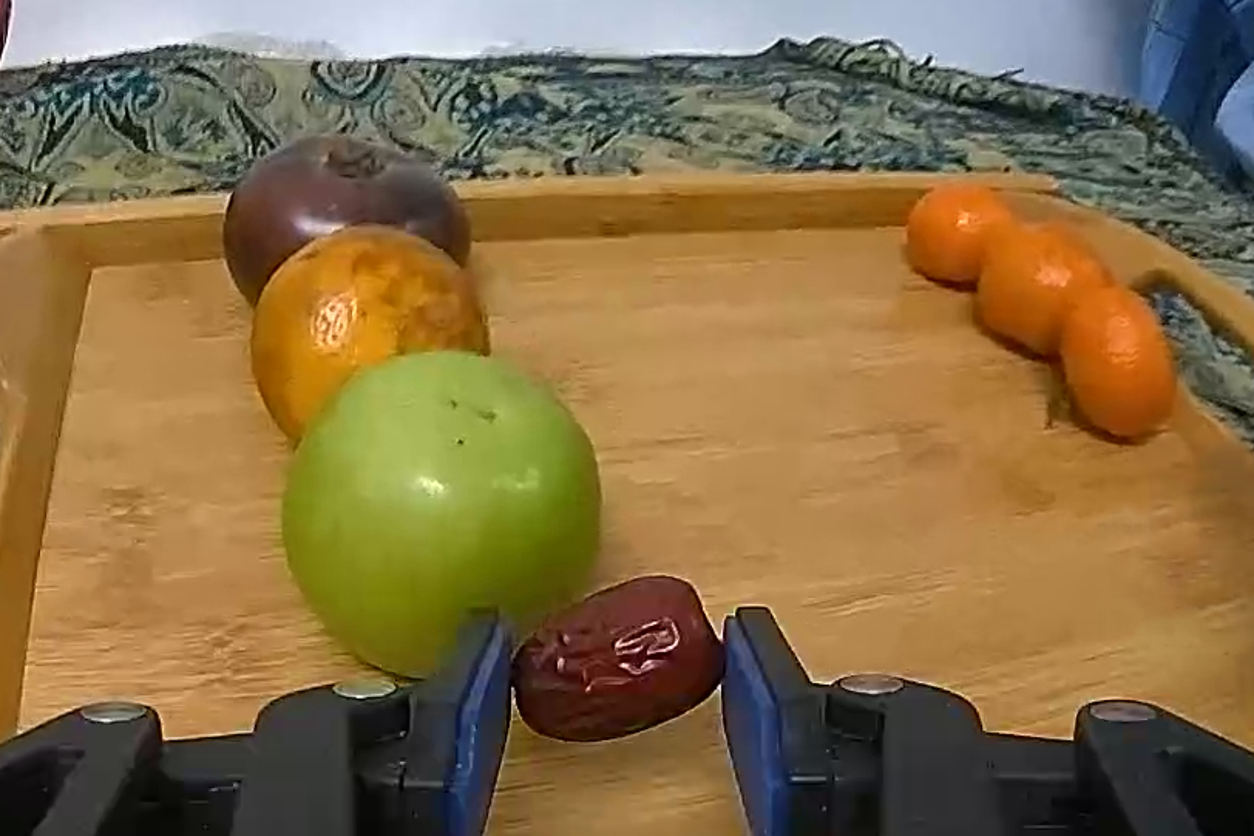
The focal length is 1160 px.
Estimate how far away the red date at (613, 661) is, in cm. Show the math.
Actual size ≈ 2.0 cm
Edges: (587, 598), (642, 731)
Size in the image = √((642 - 587)² + (731 - 598)²) = 144 px
Distance from the camera = focal length · actual size / size in the image = 1160 · 2.0 / 144 = 16.1 cm
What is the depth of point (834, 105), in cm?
57.1
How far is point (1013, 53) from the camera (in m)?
0.80
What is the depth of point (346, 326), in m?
0.23
